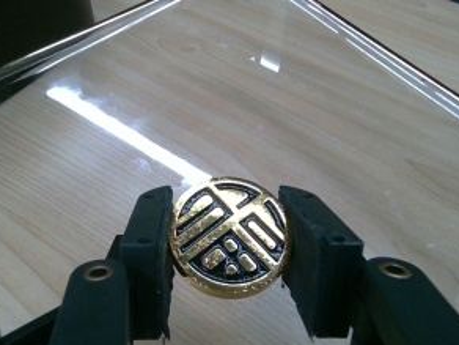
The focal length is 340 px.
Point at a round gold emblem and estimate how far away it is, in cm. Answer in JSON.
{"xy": [230, 237], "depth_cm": 8.7}
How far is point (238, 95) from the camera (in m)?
0.219
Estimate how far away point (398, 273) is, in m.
0.067
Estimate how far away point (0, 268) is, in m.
0.155
